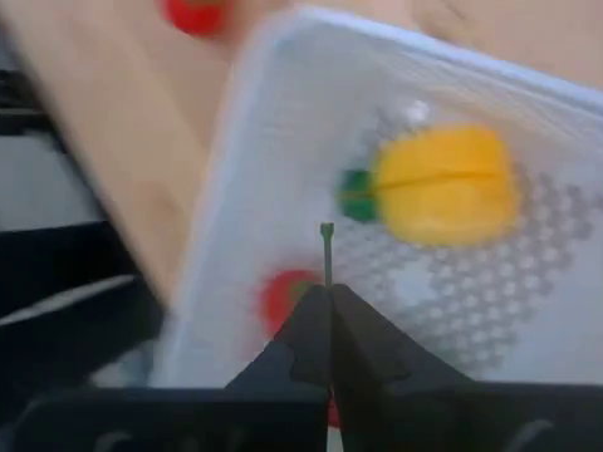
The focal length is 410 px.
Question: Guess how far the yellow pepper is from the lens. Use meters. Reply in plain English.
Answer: Close to 0.148 m.

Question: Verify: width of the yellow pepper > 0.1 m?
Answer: no

